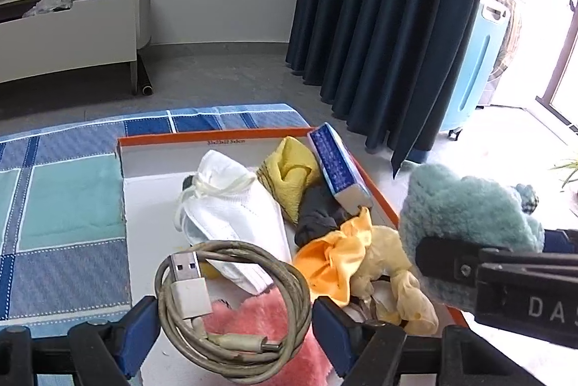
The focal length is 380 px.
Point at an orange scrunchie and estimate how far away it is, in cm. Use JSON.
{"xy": [334, 263], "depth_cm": 24.3}
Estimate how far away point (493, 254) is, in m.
0.11
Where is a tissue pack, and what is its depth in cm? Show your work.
Location: (339, 173)
Opposite edges: (324, 178), (353, 162)
Apparent size = √((353 - 324)² + (178 - 162)²) = 33 px
True size ≈ 2.9 cm
Depth = focal length × true size / apparent size = 380 × 2.9 / 33 = 33.4 cm
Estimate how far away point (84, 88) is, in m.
1.36
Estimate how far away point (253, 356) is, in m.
0.14
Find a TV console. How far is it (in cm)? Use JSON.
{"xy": [38, 37], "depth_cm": 96.1}
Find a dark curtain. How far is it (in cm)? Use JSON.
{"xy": [389, 2], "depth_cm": 94.7}
